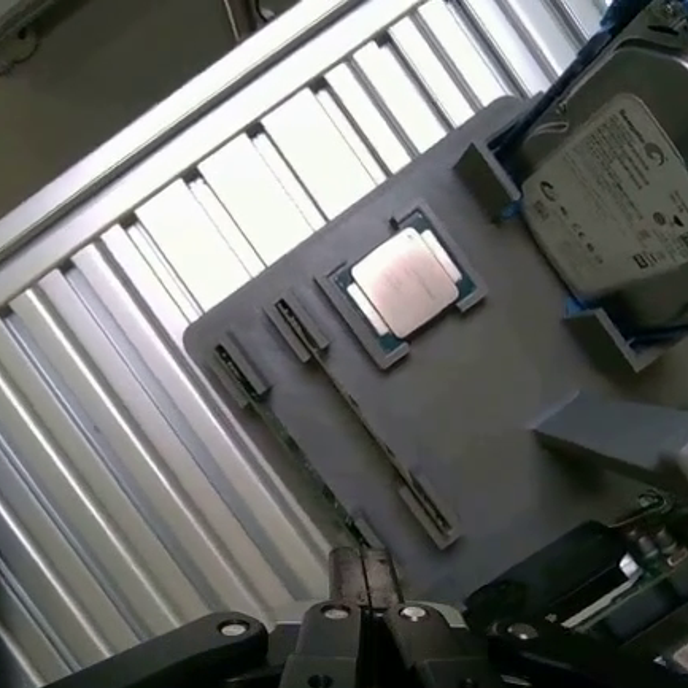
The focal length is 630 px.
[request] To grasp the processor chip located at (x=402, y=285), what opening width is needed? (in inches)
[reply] 1.9 in
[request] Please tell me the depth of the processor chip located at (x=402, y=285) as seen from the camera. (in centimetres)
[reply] 29.9 cm
